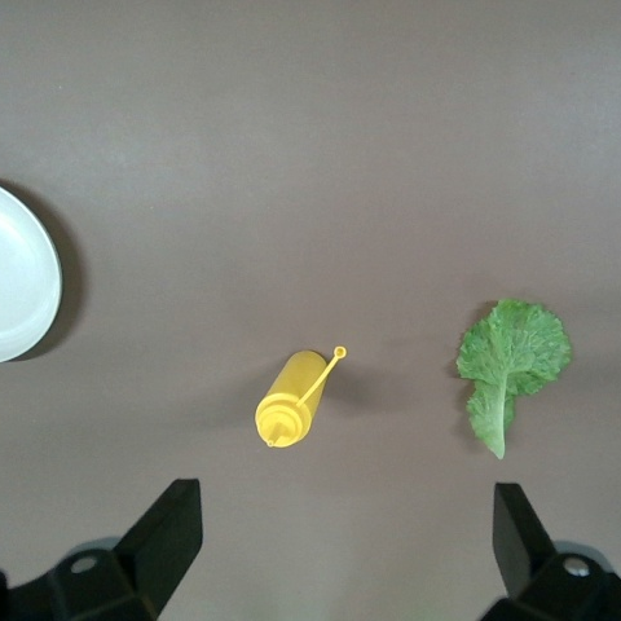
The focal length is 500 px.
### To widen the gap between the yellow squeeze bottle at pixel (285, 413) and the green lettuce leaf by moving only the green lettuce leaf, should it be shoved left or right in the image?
right

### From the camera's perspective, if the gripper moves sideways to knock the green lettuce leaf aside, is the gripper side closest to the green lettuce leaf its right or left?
right

